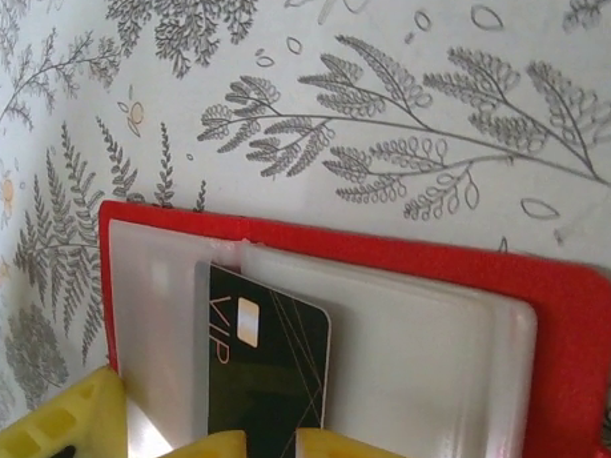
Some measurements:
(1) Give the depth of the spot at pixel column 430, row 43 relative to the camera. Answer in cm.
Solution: Estimated at 10.9 cm.
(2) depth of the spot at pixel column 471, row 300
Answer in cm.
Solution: Roughly 10.0 cm from the viewpoint.
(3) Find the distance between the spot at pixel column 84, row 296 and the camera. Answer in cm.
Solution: It's 20.9 cm away.
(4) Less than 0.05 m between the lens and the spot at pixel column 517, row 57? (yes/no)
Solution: No.
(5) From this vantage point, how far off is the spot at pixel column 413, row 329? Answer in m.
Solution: It's 0.108 m away.
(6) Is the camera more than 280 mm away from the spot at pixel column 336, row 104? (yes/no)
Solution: No.
